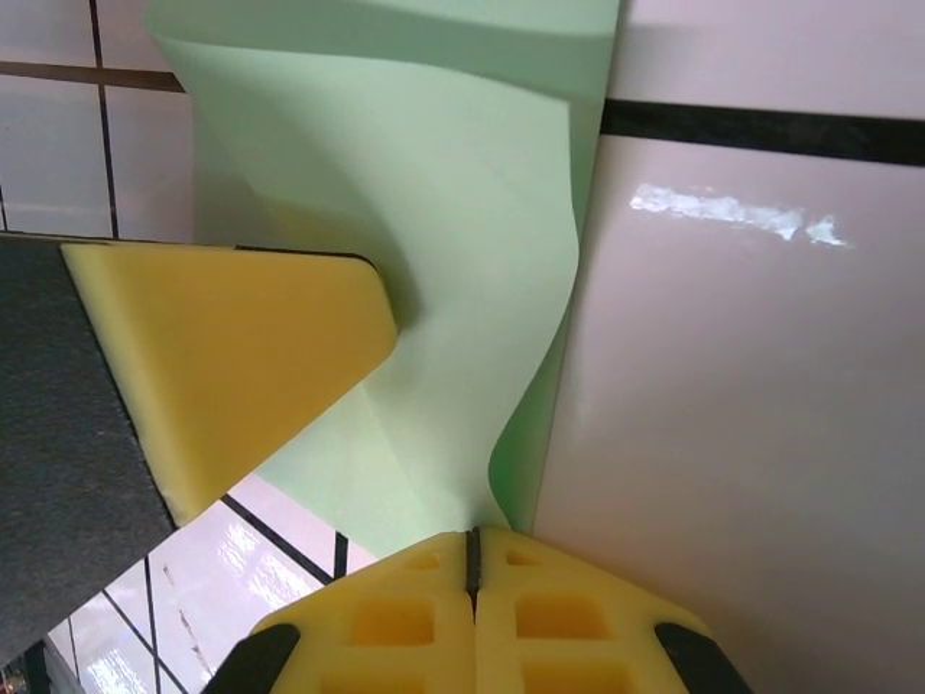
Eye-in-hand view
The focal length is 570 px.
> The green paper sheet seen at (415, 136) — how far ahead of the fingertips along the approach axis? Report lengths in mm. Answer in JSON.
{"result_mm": 22}
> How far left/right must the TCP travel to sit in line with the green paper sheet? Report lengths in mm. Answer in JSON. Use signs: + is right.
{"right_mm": -9}
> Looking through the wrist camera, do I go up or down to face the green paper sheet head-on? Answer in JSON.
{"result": "up"}
